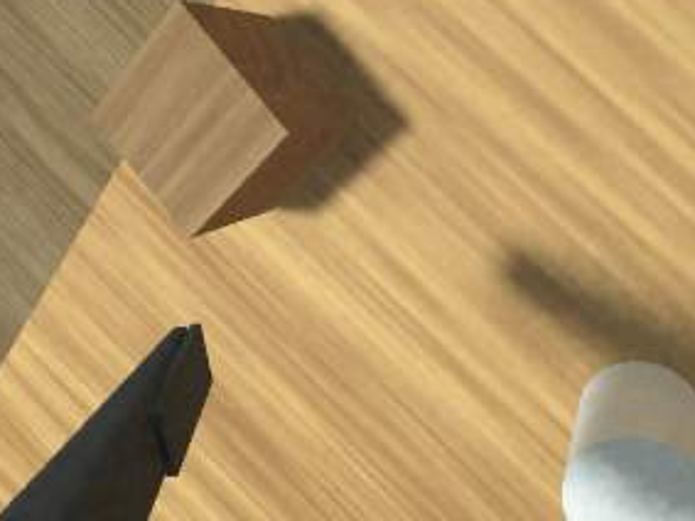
depth of the cube located at (x=222, y=116)	149 millimeters
the spot at (x=67, y=197) z-depth	1285 millimeters
camera depth of the cylinder located at (x=642, y=470)	128 millimeters
distance the cylinder located at (x=642, y=470) to the cube located at (x=222, y=116)	118 millimeters
